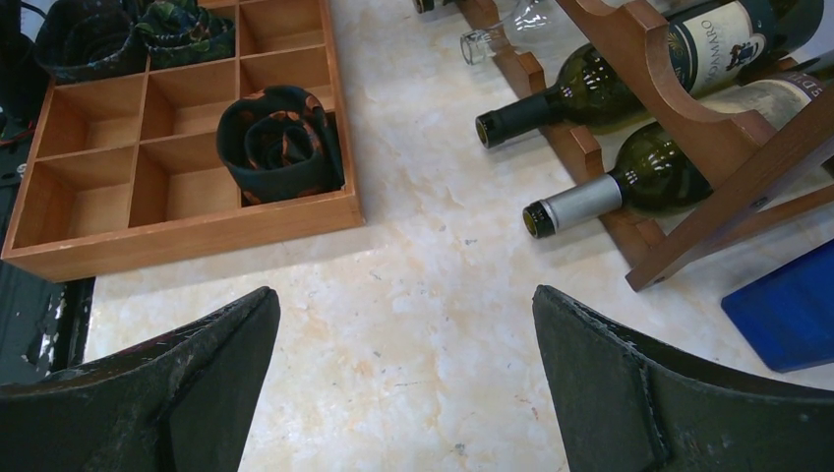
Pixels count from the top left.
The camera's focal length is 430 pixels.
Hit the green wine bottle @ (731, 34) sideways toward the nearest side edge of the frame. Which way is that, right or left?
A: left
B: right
B: right
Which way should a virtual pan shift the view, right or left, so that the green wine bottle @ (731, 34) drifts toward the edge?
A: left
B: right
A: left
